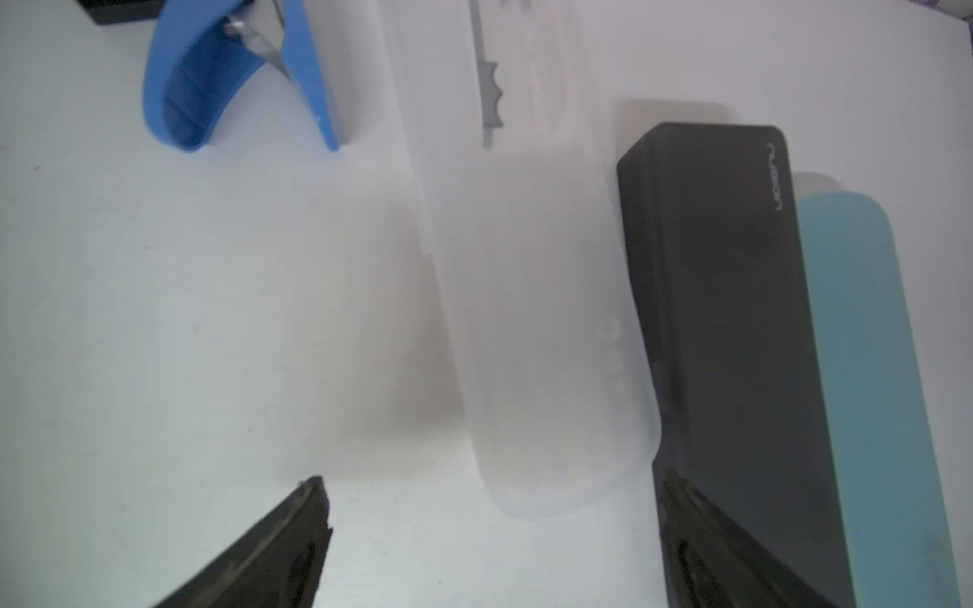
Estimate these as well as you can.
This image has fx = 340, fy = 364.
[INFO] gripper tip distance to the clip at 237,79: 15.7 cm
[INFO] fingertips to the teal case at 869,368 along approach axis: 8.9 cm
[INFO] EE-frame delta to the translucent case at 543,342: right 1.9 cm; up 1.0 cm; forward 6.0 cm
[INFO] the black case at 725,315 offset left or right of the gripper: right 9.2 cm
[INFO] remaining stroke from the jaw tips to the black case at 725,315: 6.1 cm
[INFO] the teal case at 869,368 left-right relation to gripper: right
